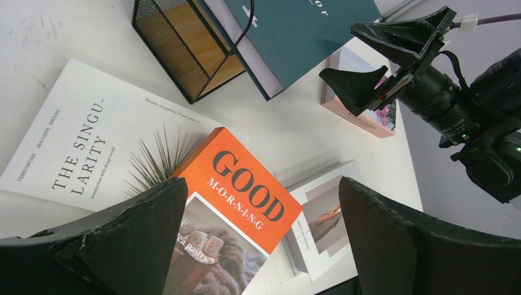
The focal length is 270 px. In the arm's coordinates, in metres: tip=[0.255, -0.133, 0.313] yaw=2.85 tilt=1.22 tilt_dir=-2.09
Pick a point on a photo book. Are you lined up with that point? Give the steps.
Photo book: at (317, 246)
Spot straight below the gripper: (156, 210)
Offset right in the image ≈ 0.270 m
Offset up in the image ≈ -0.054 m
Image right, in the arm's axes = (cos(yaw), sin(yaw)) = (cos(2.85), sin(2.85)) = (-0.958, 0.287)
Image up, in the arm's axes = (-sin(yaw), cos(yaw)) = (-0.287, -0.958)
Move = offset right × image right + offset up × image up = 0.270 × (-0.958, 0.287) + (-0.054) × (-0.287, -0.958) = (-0.243, 0.129) m
New position = tip + move = (0.255, -0.133) + (-0.243, 0.129) = (0.012, -0.004) m
Length of the move = √((-0.243)² + 0.129²) = 0.275 m
Lined up (within 0.02 m)? 0.275 ≥ 0.02, so no
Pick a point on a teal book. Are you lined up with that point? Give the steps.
Teal book: at (299, 31)
Spot straight below the gripper: (156, 210)
Offset right in the image ≈ 0.104 m
Offset up in the image ≈ 0.211 m
Image right, in the arm's axes = (cos(yaw), sin(yaw)) = (cos(2.85), sin(2.85)) = (-0.958, 0.287)
Image up, in the arm's axes = (-sin(yaw), cos(yaw)) = (-0.287, -0.958)
Move = offset right × image right + offset up × image up = 0.104 × (-0.958, 0.287) + 0.211 × (-0.287, -0.958) = (-0.160, -0.172) m
New position = tip + move = (0.255, -0.133) + (-0.160, -0.172) = (0.095, -0.305) m
Length of the move = √((-0.160)² + (-0.172)²) = 0.235 m
Lined up (within 0.02 m)? 0.235 ≥ 0.02, so no
